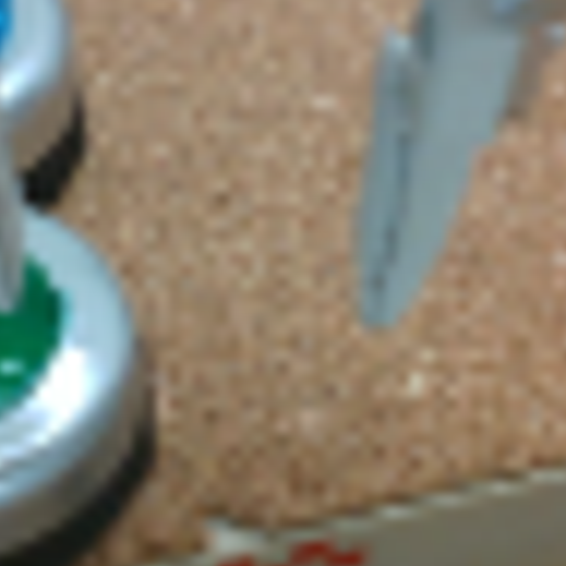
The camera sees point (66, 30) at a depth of 0.279 metres.
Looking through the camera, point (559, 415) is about 0.265 metres away.
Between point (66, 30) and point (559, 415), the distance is 0.135 metres.
